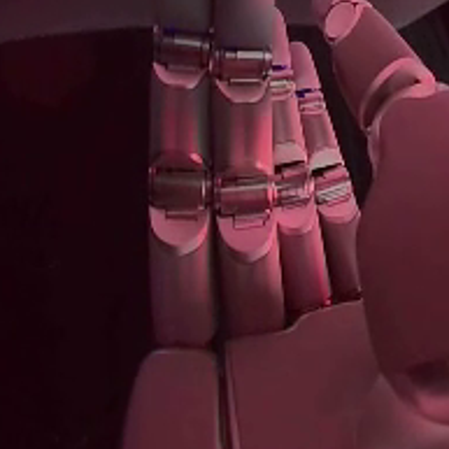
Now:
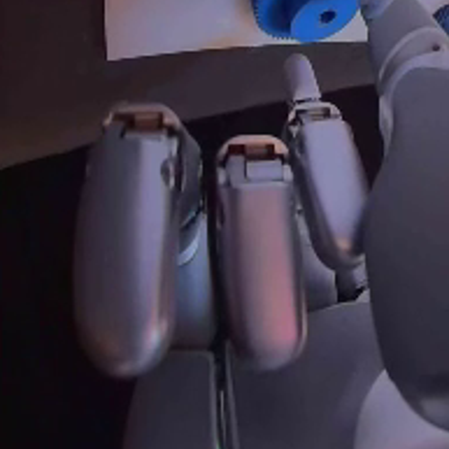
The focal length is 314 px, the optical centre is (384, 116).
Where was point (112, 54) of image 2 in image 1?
out of view
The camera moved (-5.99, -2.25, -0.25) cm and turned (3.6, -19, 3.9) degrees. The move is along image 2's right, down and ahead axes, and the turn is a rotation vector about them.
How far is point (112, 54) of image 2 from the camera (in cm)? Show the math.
In image 1: out of view, so can't triangulate
Estimated depth ≈ 12.0 cm
